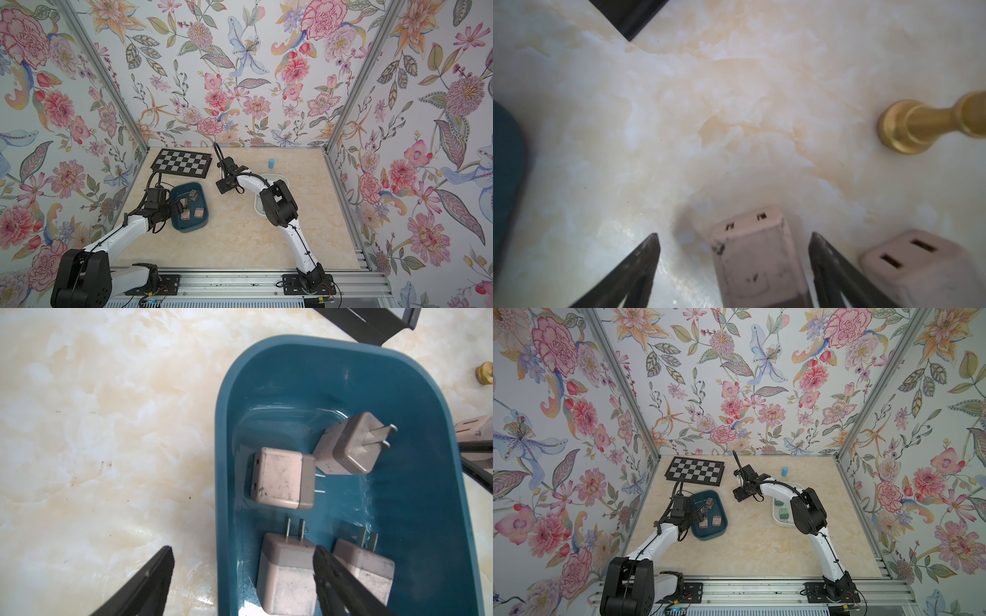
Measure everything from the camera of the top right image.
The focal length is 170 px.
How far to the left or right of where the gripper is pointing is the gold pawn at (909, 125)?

About 9.3 cm right.

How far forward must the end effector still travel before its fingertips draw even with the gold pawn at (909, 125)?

Still 2.7 cm.

